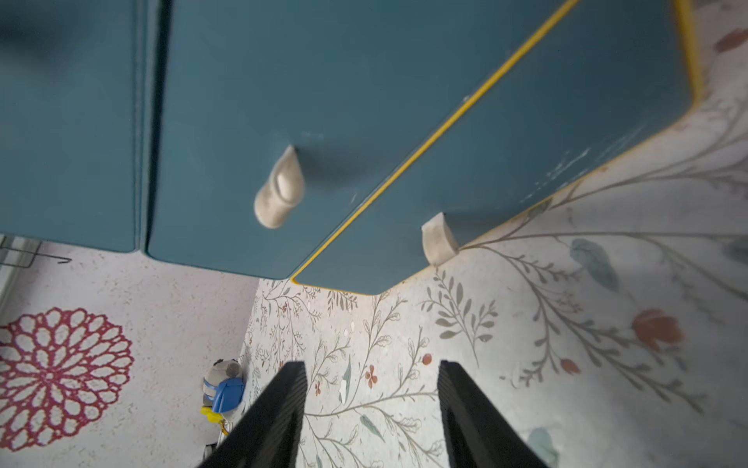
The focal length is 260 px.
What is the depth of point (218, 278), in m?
0.597
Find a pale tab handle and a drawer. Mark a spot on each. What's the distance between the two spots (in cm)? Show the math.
Pale tab handle: pixel (281, 192), depth ≈ 7.6 cm
Drawer: pixel (339, 78), depth ≈ 7.0 cm
Offset in the image plane ≈ 3.3 cm
Depth offset = 7.6 − 7.0 = 0.6 cm
Straight-line distance = √(offset in the image plane² + depth offset²) = √(3.3² + 0.6²) = 3.4 cm
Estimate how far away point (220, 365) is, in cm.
44.7
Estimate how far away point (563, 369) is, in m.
0.107
